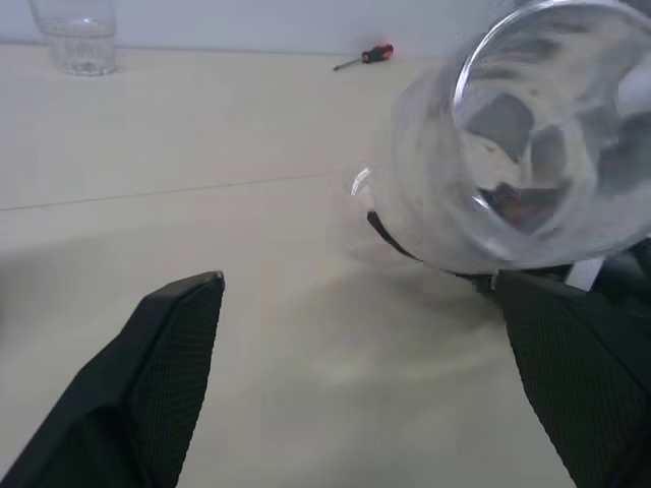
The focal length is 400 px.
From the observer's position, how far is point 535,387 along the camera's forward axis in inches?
3.29

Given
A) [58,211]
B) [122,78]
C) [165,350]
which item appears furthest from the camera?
[122,78]

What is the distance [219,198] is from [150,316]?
9.53 inches

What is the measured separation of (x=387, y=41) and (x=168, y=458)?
2.695 feet

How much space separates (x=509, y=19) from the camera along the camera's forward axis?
0.127m

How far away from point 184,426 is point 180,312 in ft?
0.071

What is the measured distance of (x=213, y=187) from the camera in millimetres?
314

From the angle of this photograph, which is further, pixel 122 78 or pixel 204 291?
pixel 122 78

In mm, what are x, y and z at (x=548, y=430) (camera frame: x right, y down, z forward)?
(44, 37, 78)

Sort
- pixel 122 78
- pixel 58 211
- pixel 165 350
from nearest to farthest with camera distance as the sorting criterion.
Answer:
1. pixel 165 350
2. pixel 58 211
3. pixel 122 78

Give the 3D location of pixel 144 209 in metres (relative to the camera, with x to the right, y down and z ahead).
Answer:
(-0.126, -0.025, 0.279)

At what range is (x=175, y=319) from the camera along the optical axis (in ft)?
0.238

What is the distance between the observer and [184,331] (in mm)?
76

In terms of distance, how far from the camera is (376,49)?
0.733 meters

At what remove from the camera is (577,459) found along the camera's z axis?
70mm

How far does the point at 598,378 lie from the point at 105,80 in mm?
521

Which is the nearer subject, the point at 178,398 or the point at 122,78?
the point at 178,398

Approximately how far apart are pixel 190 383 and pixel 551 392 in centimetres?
7.1

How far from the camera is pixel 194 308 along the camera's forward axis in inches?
3.24

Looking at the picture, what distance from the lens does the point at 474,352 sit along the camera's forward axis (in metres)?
0.222

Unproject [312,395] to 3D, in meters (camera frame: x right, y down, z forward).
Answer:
(-0.006, 0.071, 0.187)

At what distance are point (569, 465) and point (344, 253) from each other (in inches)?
8.12
